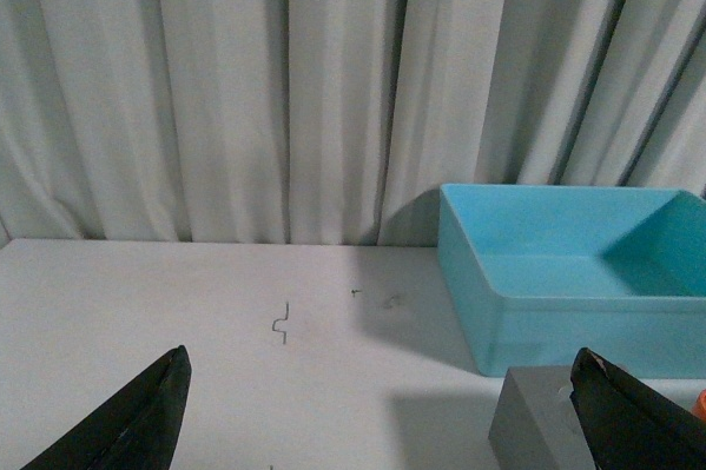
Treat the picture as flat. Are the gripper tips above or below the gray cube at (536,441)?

above

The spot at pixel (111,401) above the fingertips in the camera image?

no

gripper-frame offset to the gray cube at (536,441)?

right by 127 millimetres, down by 187 millimetres, forward by 125 millimetres

